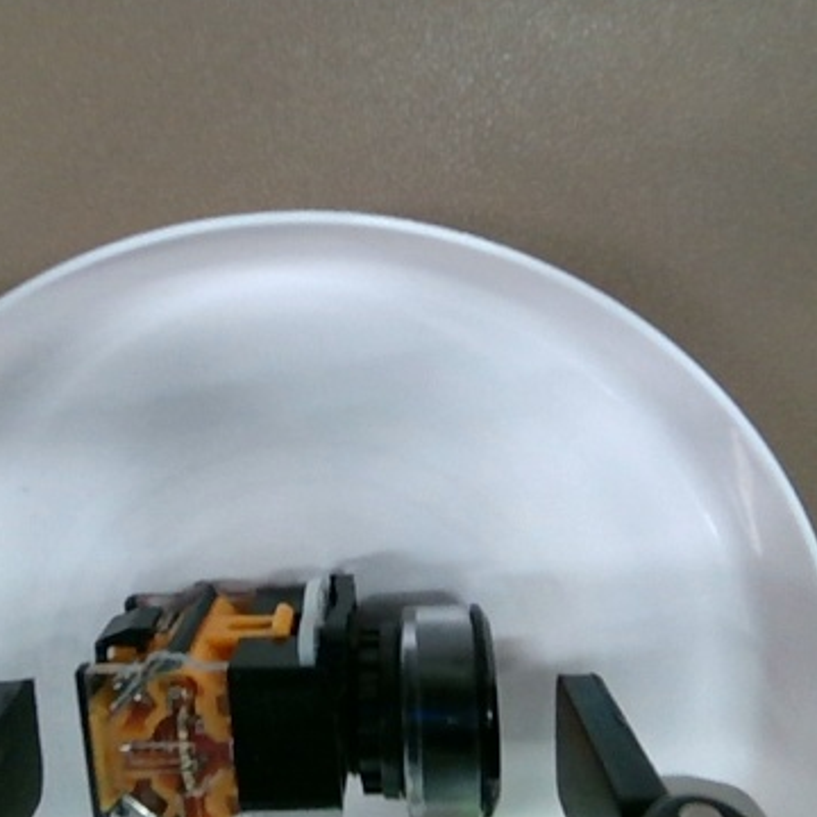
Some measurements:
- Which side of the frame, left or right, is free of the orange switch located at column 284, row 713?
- right
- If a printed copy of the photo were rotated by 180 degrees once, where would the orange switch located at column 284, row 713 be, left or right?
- right
